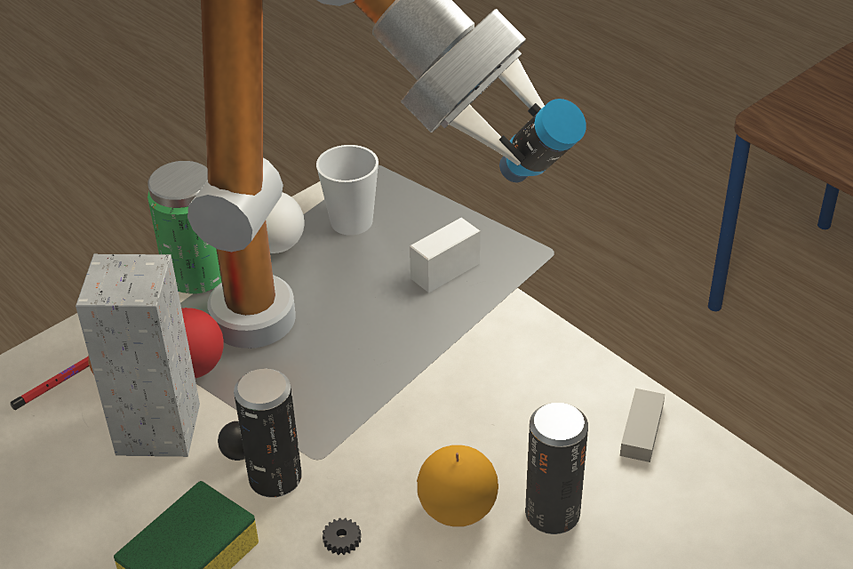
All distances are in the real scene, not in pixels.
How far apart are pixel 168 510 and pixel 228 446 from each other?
100 mm

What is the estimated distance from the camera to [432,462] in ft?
4.096

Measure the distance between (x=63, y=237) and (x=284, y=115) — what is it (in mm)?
646

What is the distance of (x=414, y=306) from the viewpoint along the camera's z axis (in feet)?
4.945

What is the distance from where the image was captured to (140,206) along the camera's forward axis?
3.000m

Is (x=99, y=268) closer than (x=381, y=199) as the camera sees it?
Yes

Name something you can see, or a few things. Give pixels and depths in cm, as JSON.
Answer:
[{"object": "block", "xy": [444, 254], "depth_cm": 150.4}, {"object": "bottle", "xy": [545, 140], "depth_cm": 116.1}]

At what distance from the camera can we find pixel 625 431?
1335 millimetres

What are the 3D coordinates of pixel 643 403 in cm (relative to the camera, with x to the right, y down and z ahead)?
(22.4, 12.2, 136.4)

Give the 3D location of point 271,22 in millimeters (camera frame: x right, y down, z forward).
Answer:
(-421, -710, 3591)

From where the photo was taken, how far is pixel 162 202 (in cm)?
144.2

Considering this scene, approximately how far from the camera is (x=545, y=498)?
122.8 centimetres

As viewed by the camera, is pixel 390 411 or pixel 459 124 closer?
pixel 459 124

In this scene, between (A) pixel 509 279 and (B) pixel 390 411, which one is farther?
(A) pixel 509 279

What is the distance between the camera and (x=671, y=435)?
135.5 cm

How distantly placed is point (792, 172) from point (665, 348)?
67.5 cm

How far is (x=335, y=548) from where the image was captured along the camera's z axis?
1.250 metres

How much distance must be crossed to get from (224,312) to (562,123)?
482mm
